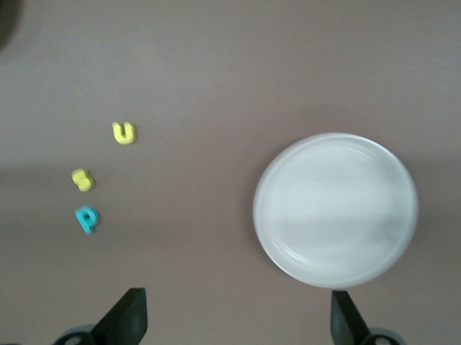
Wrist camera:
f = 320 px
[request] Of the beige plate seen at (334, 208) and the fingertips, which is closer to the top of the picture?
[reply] the beige plate seen at (334, 208)
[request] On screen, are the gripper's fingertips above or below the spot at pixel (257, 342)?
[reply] above
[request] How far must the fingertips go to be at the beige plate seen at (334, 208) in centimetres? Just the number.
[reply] 26.8
